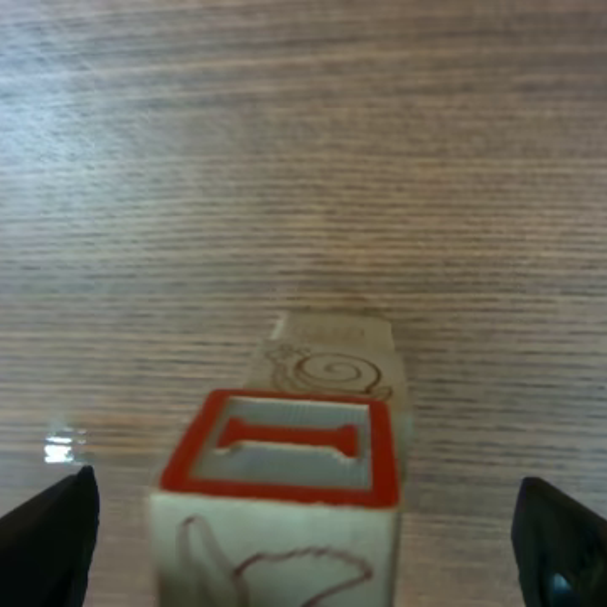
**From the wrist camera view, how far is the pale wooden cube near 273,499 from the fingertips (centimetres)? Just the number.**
2.9

